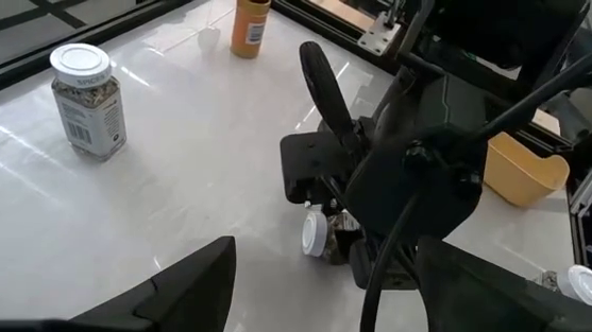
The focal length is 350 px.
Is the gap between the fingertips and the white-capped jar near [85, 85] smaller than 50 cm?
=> yes
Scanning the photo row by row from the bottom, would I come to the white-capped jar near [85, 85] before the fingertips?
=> no
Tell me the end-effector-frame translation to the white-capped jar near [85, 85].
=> left by 19.2 cm, then up by 4.4 cm, then forward by 20.7 cm
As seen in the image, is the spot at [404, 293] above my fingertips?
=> no
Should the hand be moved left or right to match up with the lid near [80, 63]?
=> left
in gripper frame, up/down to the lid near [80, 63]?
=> up by 6.1 cm
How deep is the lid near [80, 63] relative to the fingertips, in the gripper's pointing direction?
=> about 21.3 cm
